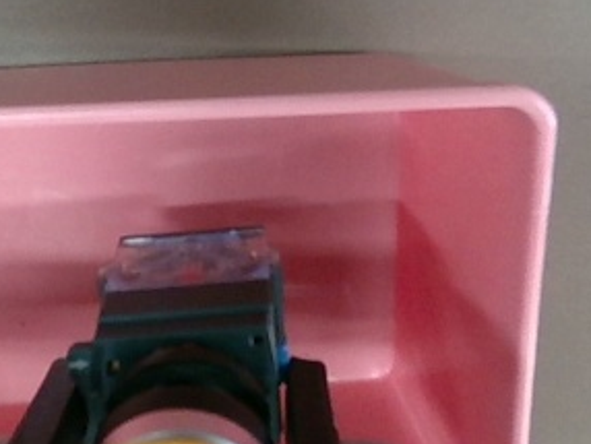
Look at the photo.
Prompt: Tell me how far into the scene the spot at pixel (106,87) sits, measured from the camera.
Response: 0.152 meters

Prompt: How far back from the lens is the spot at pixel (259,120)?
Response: 0.202 meters

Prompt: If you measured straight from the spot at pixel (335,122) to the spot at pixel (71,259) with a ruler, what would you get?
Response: 0.078 meters

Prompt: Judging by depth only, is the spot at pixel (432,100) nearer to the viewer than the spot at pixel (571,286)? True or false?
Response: true

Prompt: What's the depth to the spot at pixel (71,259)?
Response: 0.211 meters

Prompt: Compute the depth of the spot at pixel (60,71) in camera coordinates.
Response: 0.180 meters

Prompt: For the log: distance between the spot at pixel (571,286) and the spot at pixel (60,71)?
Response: 0.154 meters

